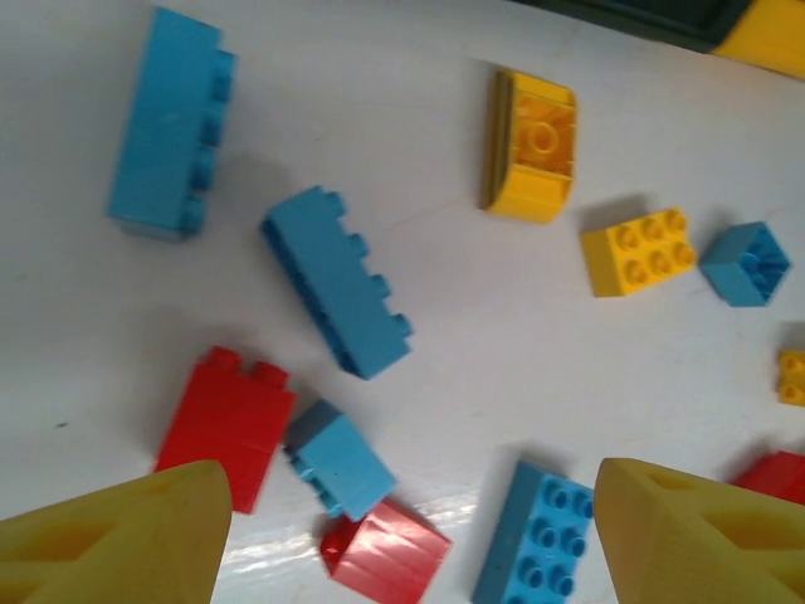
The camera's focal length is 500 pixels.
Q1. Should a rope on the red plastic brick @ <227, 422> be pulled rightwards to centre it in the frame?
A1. Yes

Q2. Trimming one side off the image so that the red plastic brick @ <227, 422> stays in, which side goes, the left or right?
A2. Right

